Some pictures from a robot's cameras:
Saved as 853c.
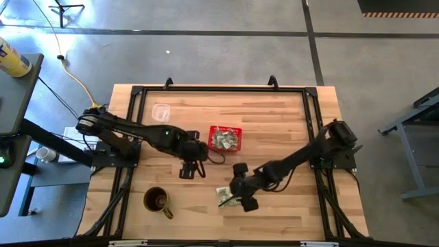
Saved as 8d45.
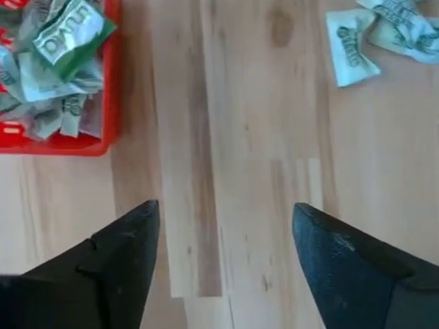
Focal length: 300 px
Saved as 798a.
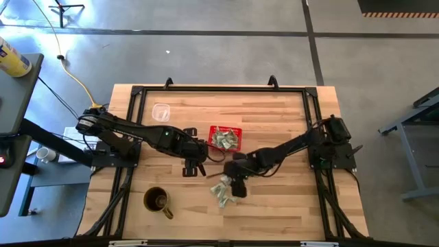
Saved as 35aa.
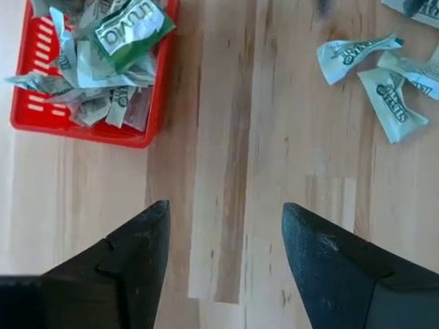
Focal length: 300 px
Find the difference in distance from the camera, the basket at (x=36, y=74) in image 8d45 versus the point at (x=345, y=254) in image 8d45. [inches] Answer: Looks like 5.0 in.
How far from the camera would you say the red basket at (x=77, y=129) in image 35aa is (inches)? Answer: I'd say 9.2 in.
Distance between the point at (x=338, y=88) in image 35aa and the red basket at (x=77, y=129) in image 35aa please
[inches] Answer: Around 8.3 in, point to point.
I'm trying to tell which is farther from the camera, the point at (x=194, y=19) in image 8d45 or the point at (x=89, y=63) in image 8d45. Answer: I think the point at (x=194, y=19) in image 8d45.
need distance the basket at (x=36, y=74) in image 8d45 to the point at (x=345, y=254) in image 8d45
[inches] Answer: Roughly 8.8 in.
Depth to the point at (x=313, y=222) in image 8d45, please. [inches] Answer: The camera is 3.7 in from the point at (x=313, y=222) in image 8d45.
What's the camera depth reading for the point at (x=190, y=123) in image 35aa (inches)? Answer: About 10.4 in from the camera.
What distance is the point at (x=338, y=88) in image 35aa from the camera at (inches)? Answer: I'd say 9.9 in.
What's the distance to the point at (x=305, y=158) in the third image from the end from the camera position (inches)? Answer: About 9.9 in.
